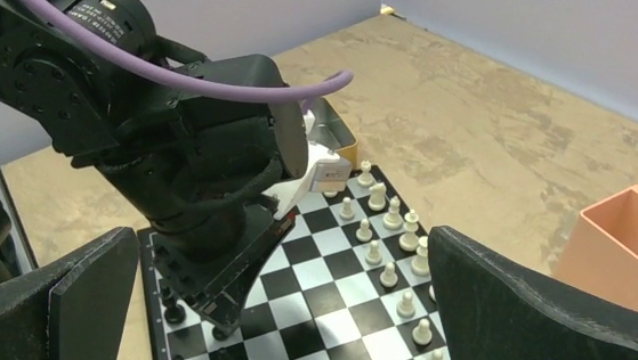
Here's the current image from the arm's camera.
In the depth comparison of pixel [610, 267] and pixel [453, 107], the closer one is pixel [610, 267].
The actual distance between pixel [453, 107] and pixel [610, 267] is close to 338 mm.
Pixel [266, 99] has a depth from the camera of 236 mm.
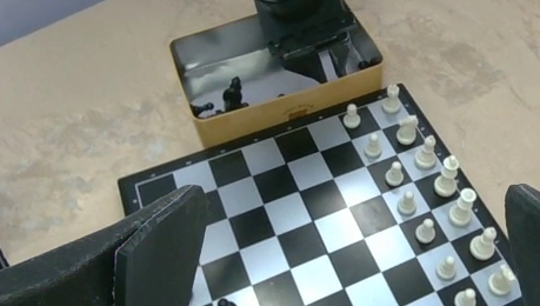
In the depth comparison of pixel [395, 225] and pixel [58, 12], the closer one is pixel [395, 225].
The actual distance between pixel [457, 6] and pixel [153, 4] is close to 361 mm.
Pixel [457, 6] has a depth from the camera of 584 mm.
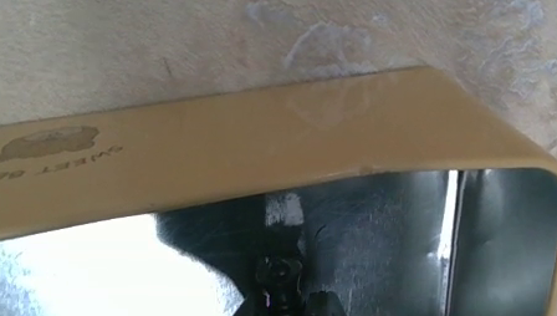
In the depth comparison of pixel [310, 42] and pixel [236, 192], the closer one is pixel [236, 192].
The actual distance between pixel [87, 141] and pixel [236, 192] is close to 40 mm.
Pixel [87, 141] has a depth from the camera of 105 mm.
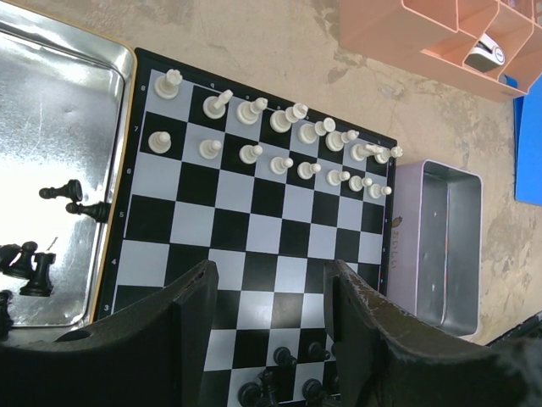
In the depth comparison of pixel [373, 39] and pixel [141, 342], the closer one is pixel [141, 342].
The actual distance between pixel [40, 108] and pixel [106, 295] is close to 134 mm.
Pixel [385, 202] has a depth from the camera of 390 mm.
